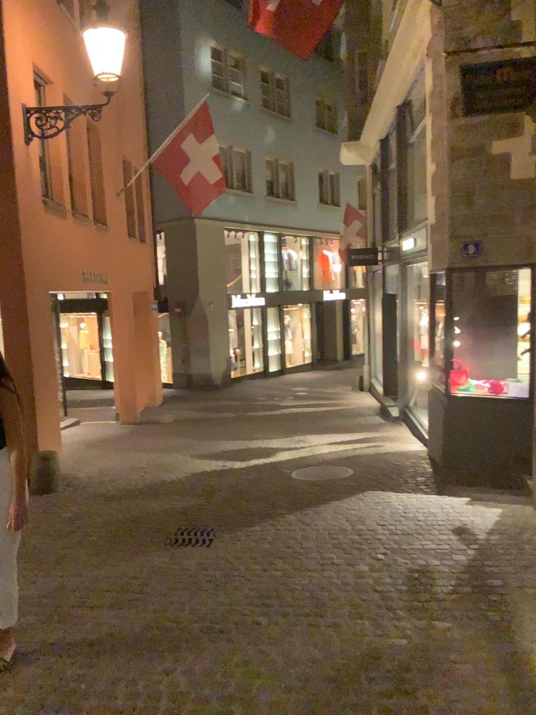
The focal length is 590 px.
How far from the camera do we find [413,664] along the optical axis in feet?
9.17

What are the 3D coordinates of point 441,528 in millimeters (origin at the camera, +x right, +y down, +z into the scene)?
(1373, 1403, 4676)

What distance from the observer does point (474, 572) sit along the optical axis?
3.81 m

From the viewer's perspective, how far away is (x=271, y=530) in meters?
4.76

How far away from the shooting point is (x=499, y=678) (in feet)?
8.76

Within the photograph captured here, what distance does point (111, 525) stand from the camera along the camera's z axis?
4.97 m

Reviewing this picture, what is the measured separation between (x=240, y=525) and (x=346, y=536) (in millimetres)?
906

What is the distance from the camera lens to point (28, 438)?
9.62 ft

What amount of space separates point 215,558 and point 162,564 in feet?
1.22

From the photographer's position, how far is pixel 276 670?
279 centimetres

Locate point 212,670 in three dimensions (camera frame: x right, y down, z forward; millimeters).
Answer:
(-259, 1517, 2809)

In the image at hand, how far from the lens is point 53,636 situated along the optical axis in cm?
317

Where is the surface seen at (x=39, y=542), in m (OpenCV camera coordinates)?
(-1.76, 1.49, 4.59)

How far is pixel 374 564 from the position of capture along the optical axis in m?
4.01
